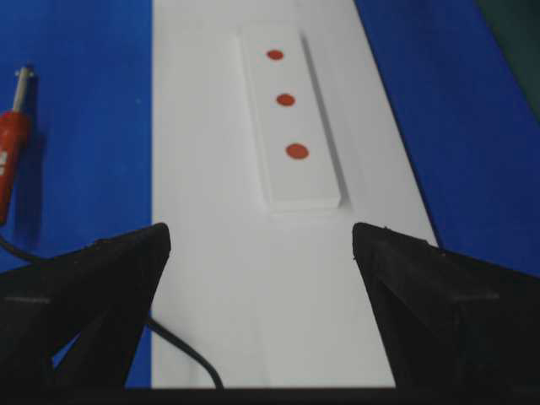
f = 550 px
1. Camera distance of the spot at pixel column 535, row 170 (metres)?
0.478 metres
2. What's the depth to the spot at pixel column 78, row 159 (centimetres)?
46.6 centimetres
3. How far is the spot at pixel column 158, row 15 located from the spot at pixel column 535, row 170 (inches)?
15.8 inches
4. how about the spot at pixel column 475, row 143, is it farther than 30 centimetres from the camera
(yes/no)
Yes
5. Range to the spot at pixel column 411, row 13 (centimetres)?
59.8 centimetres
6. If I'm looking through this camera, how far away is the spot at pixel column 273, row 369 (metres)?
0.373 metres
